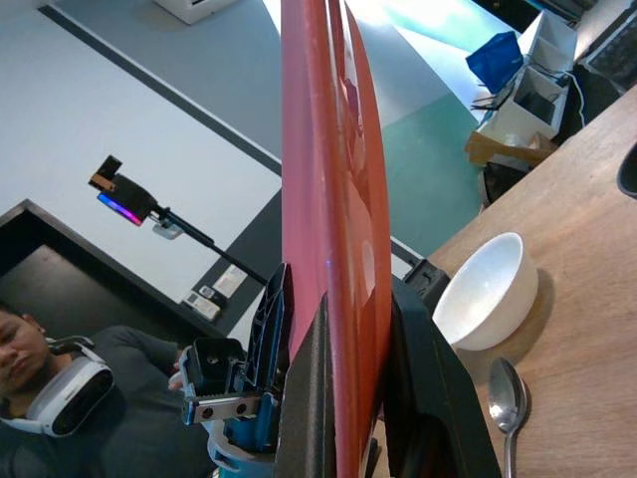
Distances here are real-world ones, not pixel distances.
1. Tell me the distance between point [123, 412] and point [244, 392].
The distance is about 83.0 cm.
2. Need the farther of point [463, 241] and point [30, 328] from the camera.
I think point [30, 328].
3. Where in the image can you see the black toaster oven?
There isn't a black toaster oven in this view.
